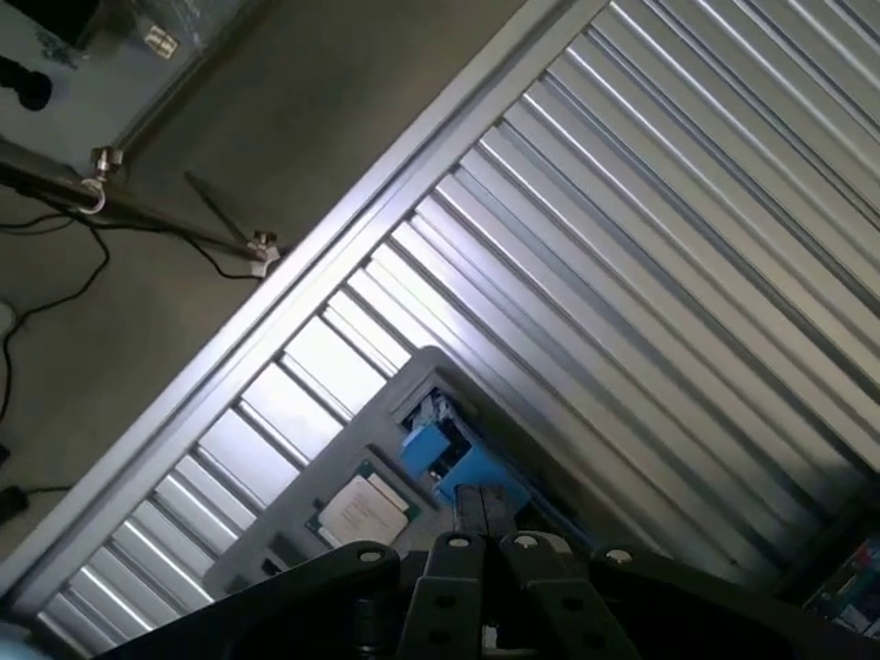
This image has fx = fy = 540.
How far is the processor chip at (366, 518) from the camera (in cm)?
30.6
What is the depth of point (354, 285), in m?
0.334
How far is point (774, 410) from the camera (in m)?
0.334
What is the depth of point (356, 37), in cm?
115.9
